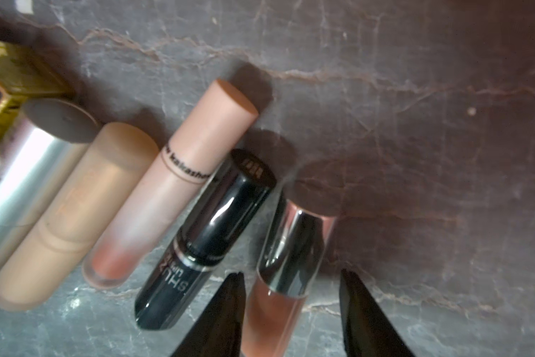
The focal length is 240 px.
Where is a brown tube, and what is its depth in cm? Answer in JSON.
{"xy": [108, 172], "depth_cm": 8.5}
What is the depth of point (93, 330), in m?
0.12
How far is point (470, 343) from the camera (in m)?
0.11
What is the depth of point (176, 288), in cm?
9.1
